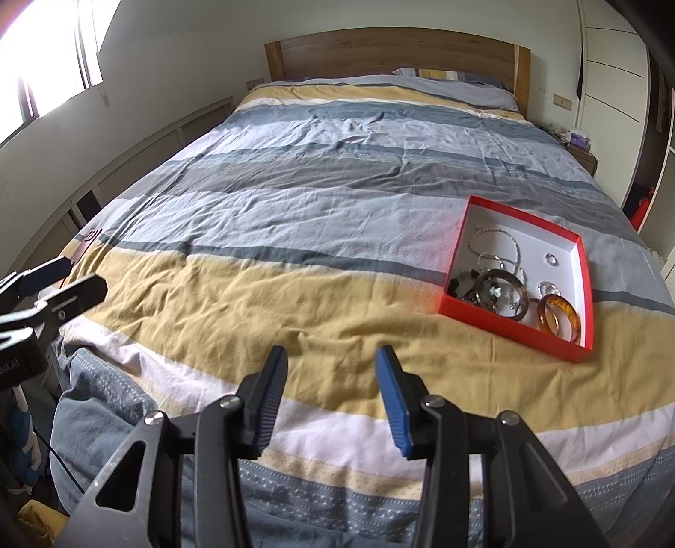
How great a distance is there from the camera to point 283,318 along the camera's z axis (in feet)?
0.941

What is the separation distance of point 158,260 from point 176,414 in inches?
11.85

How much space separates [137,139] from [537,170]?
1921mm

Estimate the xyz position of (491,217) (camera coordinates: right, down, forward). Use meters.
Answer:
(0.245, -0.091, 0.362)

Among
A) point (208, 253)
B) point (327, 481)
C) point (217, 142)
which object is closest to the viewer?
point (327, 481)

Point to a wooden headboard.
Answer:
(395,53)

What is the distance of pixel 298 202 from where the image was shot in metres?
0.459

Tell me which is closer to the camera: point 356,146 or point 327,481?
point 327,481

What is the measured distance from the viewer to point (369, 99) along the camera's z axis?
3.627 ft

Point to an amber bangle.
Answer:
(558, 316)

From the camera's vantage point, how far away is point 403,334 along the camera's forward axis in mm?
263

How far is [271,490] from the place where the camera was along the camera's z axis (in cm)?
16.4

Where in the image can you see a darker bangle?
(502,294)

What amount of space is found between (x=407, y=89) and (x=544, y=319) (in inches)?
54.98

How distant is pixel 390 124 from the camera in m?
0.789

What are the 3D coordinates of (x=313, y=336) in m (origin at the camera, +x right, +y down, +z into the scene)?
(-0.026, 0.066, 0.273)

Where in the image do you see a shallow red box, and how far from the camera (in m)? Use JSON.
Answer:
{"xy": [511, 326], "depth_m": 0.228}

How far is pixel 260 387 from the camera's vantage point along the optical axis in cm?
8.4

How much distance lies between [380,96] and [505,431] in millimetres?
1443

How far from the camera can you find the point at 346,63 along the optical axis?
4.508 ft

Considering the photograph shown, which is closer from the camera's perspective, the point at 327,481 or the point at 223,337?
the point at 327,481
